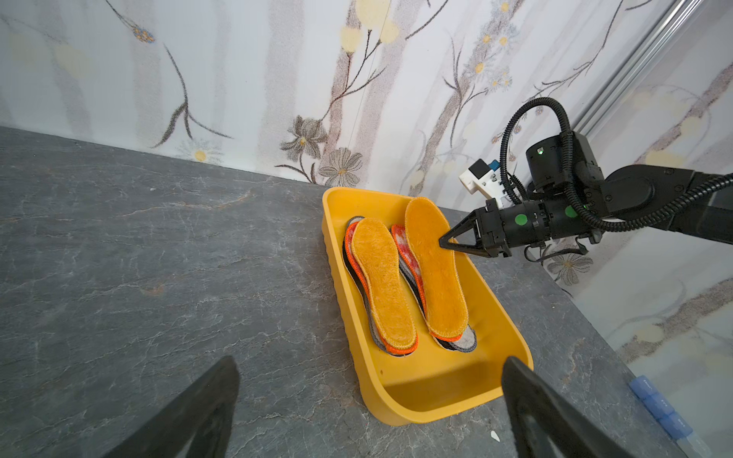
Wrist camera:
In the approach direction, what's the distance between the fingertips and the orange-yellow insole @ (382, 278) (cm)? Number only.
24.1
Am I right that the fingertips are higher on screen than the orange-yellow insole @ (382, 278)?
no
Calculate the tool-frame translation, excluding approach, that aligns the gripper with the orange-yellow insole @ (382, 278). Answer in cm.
right: 1.5 / down: 14.7
